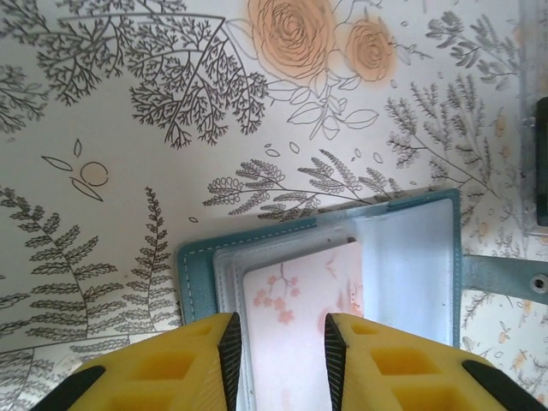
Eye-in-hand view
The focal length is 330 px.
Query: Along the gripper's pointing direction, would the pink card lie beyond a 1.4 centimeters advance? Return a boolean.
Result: true
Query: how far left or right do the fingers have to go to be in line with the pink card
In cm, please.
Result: right: 0.4
